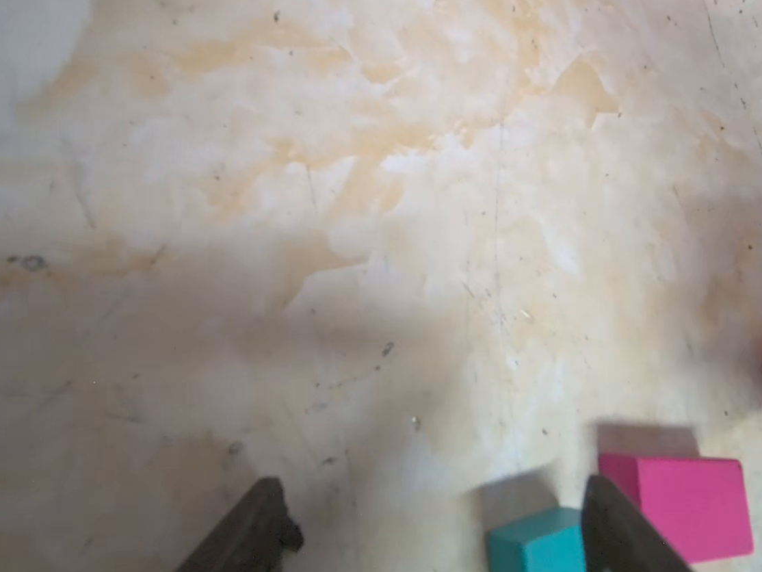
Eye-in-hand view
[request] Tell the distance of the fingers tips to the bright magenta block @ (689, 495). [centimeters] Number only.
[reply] 10.3
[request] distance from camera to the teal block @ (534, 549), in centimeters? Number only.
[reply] 11.4
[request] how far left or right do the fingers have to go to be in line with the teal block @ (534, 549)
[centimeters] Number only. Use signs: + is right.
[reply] +2.6
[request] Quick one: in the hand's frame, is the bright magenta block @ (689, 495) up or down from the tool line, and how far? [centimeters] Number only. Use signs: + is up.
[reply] -4.8
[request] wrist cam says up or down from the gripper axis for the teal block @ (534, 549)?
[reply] down
